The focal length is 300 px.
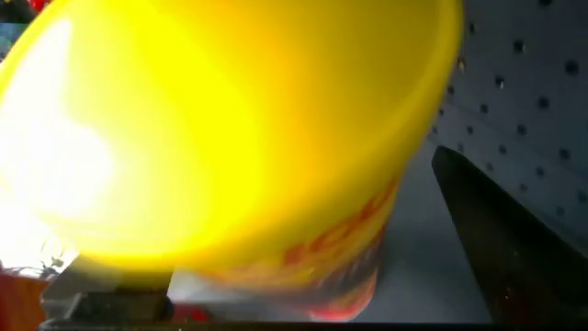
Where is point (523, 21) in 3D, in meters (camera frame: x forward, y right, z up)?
(0.151, 0.115, 0.072)

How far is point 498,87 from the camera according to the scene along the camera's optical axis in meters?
0.184

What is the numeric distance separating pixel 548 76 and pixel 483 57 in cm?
3.4

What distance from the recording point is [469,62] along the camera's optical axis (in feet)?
0.619

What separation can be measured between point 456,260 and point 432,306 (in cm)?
3.6

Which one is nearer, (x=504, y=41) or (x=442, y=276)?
(x=504, y=41)

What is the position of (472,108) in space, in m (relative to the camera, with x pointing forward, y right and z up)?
(0.208, 0.124, 0.039)

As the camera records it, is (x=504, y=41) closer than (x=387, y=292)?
Yes

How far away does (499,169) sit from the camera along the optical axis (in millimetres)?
223

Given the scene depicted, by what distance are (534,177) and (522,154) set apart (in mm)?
19

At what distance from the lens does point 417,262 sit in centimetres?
21.2

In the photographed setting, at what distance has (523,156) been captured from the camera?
7.89 inches

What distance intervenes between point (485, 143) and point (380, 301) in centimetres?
13.5

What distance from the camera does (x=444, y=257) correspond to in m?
0.210

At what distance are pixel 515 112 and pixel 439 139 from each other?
0.069m

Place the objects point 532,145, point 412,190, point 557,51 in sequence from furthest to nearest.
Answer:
point 412,190 → point 532,145 → point 557,51

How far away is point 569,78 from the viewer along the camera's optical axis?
151mm

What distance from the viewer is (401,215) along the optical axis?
230mm

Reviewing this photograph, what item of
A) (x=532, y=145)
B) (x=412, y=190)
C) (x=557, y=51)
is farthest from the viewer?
(x=412, y=190)

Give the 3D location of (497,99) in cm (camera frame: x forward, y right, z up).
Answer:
(18.9, 12.9, 4.2)

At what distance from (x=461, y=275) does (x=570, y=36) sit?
14.9cm

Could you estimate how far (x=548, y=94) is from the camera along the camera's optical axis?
0.535 ft

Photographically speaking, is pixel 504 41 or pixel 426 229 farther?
pixel 426 229
